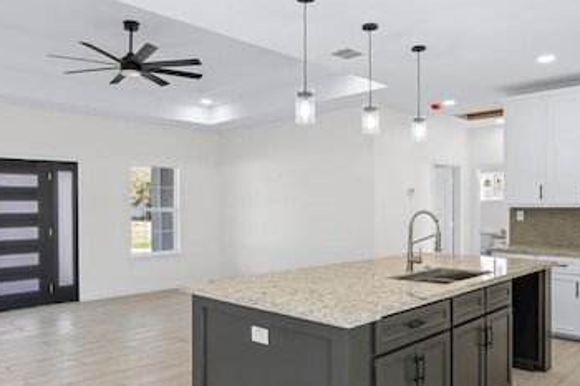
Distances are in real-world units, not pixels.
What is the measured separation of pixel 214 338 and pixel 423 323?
44.8 inches

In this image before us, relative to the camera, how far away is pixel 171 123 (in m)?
8.02

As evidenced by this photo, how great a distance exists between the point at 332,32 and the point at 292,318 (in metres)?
2.50

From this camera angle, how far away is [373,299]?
7.77 feet

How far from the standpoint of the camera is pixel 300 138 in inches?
301

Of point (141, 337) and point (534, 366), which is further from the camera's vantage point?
point (141, 337)

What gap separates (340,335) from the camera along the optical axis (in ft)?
7.02

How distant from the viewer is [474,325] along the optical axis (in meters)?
2.95

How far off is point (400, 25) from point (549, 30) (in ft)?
3.87

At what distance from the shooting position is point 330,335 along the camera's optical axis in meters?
2.18

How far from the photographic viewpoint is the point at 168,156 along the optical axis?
829 centimetres

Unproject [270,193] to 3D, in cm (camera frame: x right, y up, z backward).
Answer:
(-30, -1, -808)

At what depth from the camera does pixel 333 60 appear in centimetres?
478

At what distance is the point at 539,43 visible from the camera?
4.23 m

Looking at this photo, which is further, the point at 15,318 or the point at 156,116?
the point at 156,116

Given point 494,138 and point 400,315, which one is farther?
point 494,138

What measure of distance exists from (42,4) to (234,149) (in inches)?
185

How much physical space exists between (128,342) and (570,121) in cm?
500

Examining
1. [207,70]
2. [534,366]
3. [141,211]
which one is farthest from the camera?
[141,211]

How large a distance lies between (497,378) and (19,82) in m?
6.02

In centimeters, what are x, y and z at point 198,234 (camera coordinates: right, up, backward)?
(-158, -72, -869)

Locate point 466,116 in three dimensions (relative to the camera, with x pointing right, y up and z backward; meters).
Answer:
(2.87, 1.23, -8.19)

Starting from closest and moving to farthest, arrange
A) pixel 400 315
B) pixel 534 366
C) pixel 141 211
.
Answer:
pixel 400 315
pixel 534 366
pixel 141 211
